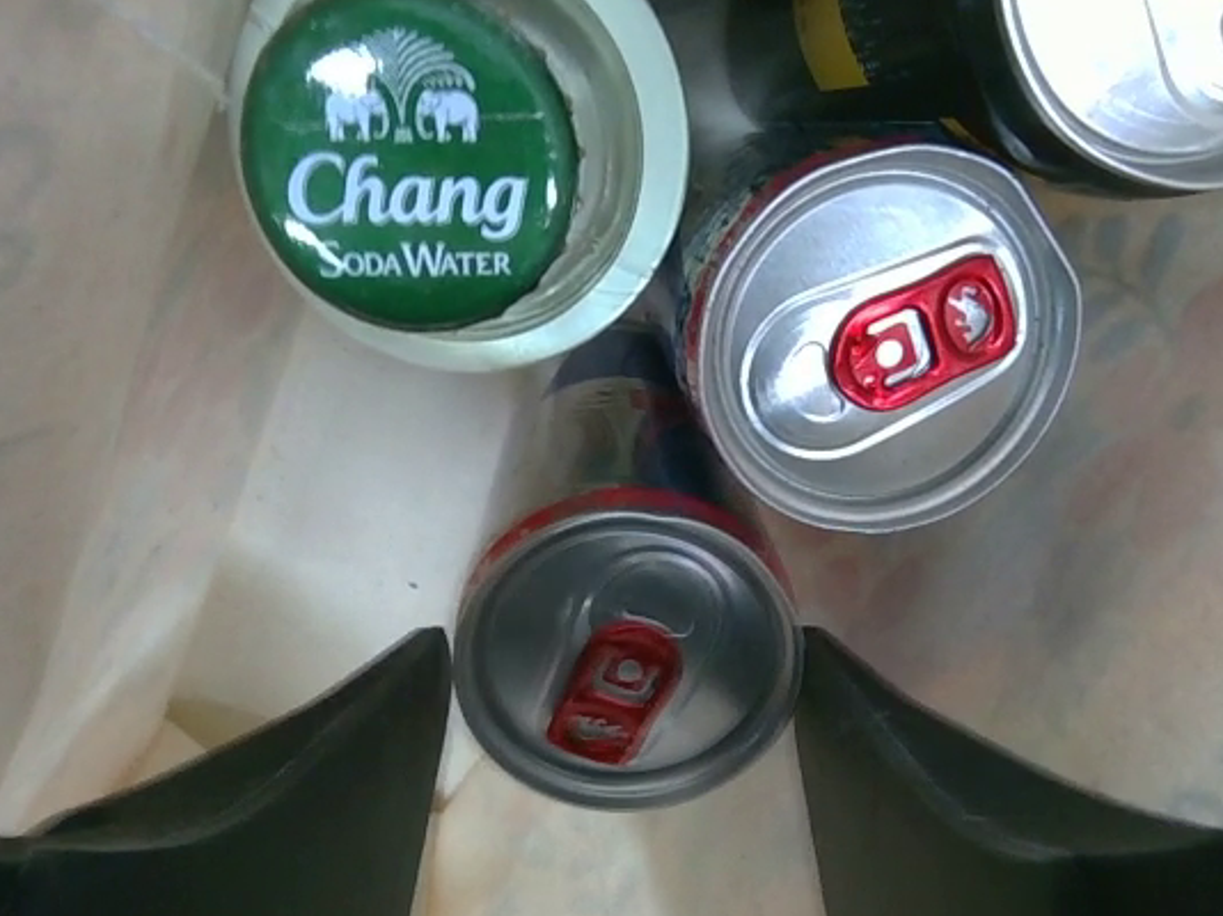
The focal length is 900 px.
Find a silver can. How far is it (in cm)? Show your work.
Location: (878, 340)
Opposite edges: (679, 336), (1077, 336)
Apparent size = 1077 - 679 = 398 px
Real size ≈ 5.3 cm
Depth = focal length * real size / apparent size = 900 * 5.3 / 398 = 12.0 cm
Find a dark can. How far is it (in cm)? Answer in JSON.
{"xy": [1116, 83], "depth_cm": 9.5}
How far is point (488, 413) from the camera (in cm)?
25.0
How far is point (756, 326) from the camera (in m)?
0.117
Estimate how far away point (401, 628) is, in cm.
27.4
